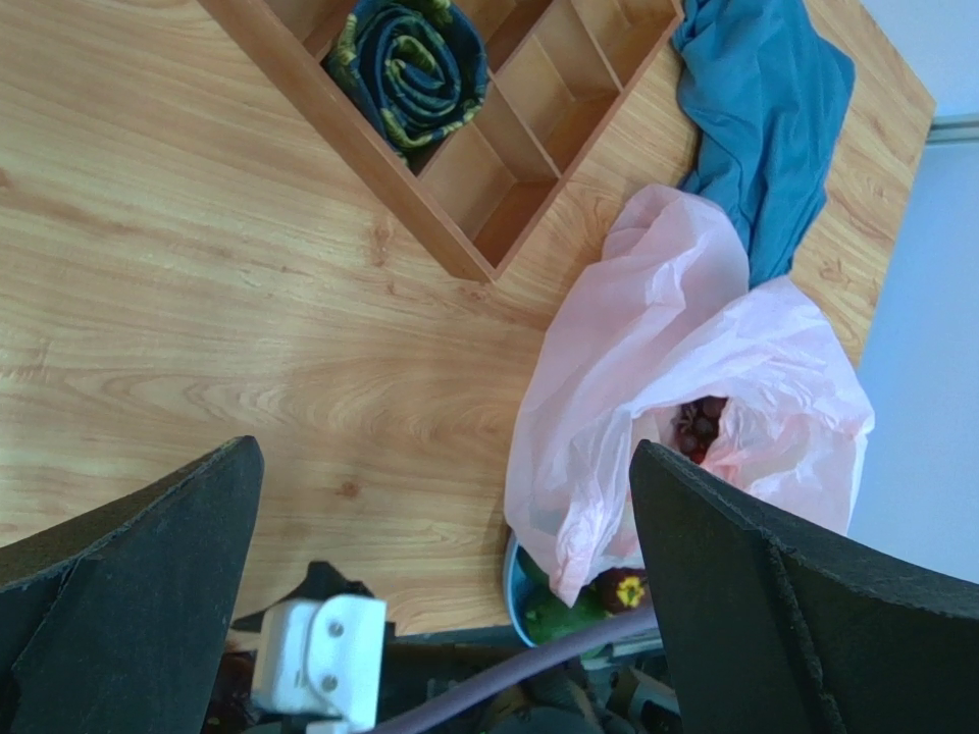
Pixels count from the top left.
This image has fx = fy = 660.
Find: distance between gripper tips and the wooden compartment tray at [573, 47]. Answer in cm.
40.6
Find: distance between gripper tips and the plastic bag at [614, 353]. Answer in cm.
30.1
